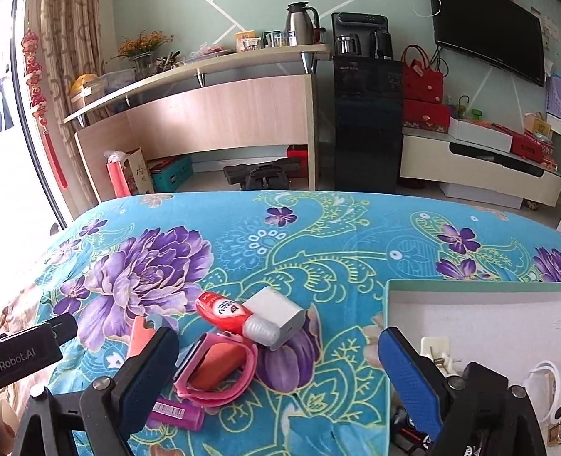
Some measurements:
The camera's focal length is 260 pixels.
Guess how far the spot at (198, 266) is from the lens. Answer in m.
0.282 m
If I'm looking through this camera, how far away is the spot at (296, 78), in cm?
115.3 cm
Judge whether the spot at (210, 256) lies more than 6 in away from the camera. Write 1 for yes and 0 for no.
1
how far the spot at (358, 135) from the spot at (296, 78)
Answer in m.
0.437 m
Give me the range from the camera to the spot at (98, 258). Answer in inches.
12.2 in
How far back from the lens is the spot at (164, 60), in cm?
125.2 cm
